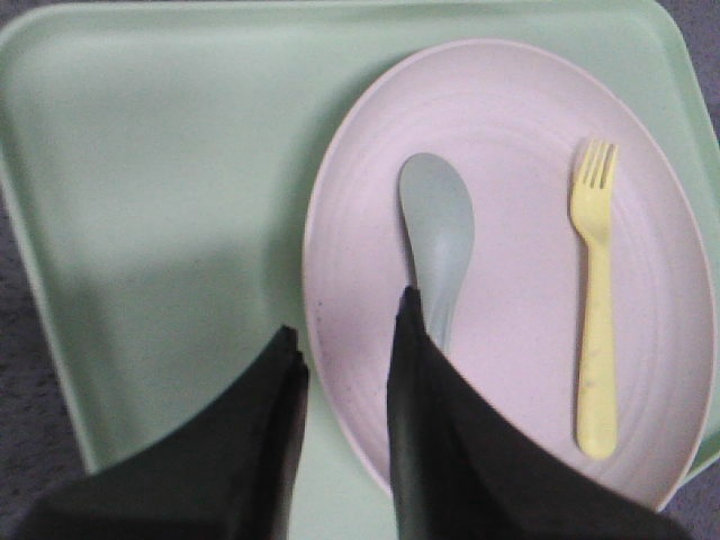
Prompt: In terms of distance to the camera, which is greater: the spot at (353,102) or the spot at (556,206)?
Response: The spot at (556,206)

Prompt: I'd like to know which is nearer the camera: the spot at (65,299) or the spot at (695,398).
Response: The spot at (65,299)

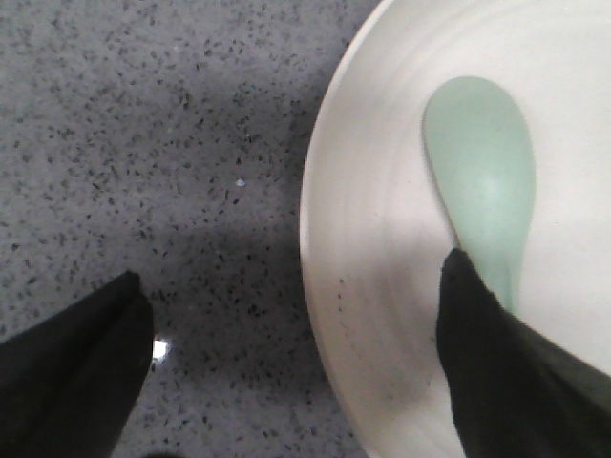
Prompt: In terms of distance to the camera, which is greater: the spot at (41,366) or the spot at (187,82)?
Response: The spot at (187,82)

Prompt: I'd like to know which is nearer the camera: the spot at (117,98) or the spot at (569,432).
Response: The spot at (569,432)

